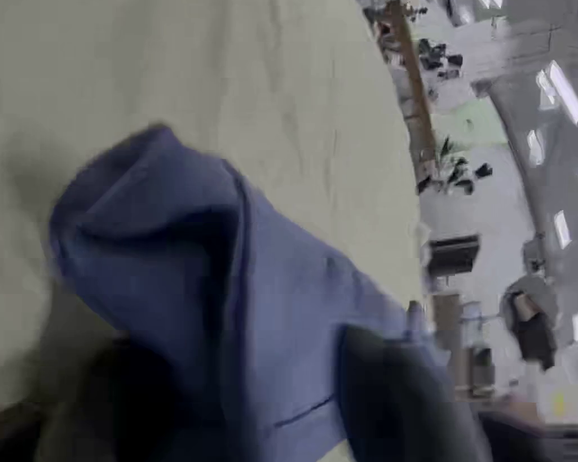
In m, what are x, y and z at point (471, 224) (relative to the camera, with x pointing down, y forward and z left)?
(-0.024, 4.655, -2.920)

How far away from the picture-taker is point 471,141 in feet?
15.546

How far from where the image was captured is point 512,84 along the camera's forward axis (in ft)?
23.208

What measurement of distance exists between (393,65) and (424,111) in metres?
2.668

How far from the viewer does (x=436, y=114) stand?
16.935 ft

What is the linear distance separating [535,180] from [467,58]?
12.993 ft

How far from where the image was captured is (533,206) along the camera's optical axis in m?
7.134

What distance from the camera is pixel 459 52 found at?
18.036 feet

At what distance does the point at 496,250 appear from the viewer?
7570 millimetres

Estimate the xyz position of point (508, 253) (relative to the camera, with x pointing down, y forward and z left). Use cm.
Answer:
(78.9, 740.2, -587.9)

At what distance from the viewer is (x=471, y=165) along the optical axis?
4.292 metres

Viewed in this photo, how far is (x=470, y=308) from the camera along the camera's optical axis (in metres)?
7.837

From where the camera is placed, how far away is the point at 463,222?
4695 mm

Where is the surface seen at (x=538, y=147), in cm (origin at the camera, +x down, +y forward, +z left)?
(-196.2, 691.8, -688.9)
